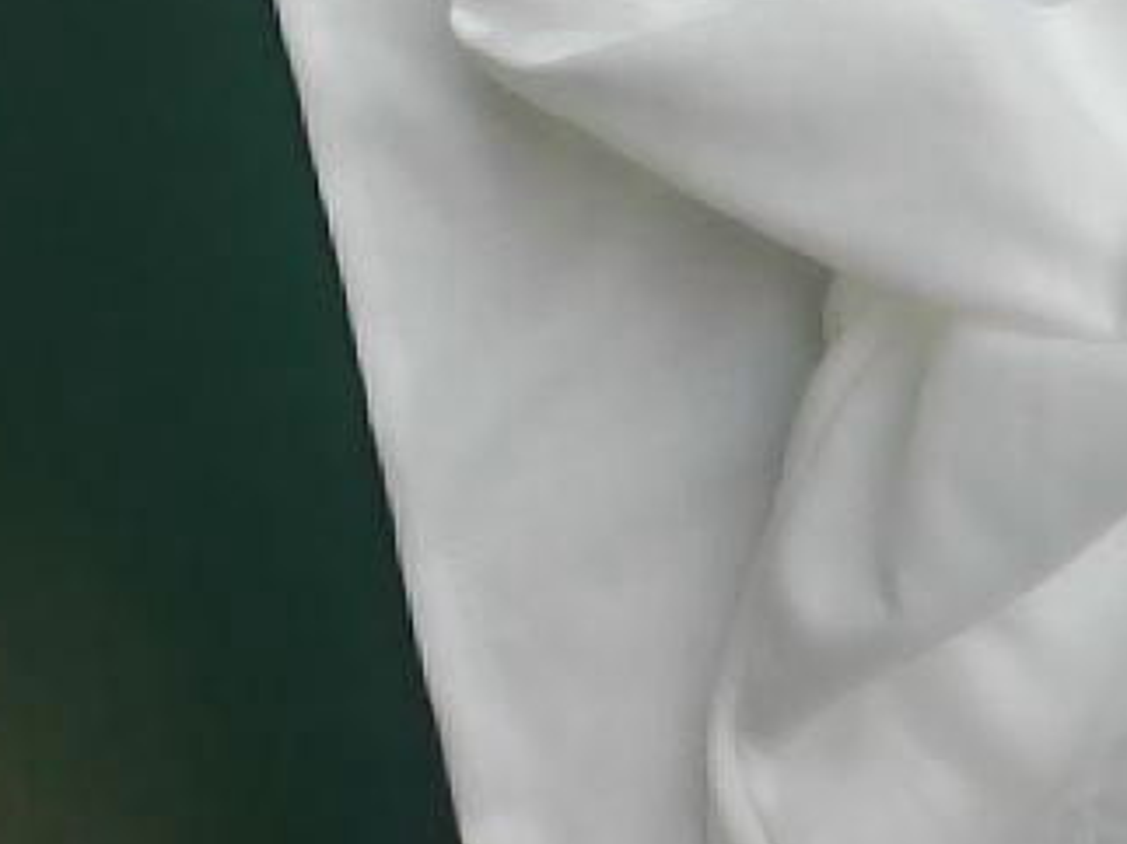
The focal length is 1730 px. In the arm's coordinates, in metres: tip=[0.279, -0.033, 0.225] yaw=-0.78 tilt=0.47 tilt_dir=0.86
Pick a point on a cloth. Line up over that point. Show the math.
Cloth: at (992, 106)
Going straight down, the gripper lands at: (597, 641)
Gap right in the image ≈ 0.056 m
Gap up in the image ≈ 0.074 m
Image right, in the arm's axes = (cos(yaw), sin(yaw)) = (cos(-0.78), sin(-0.78)) = (0.711, -0.703)
Image up, in the arm's axes = (-sin(yaw), cos(yaw)) = (0.703, 0.711)
Move = gap right · image right + gap up · image up = 0.056 · (0.711, -0.703) + 0.074 · (0.703, 0.711) = (0.092, 0.013) m
Target = tip + move = (0.279, -0.033) + (0.092, 0.013) = (0.371, -0.020) m
Length of the move = √(0.092² + 0.013²) = 0.093 m
Lined up before moving (within 0.02 m)? 0.093 ≥ 0.02, so no
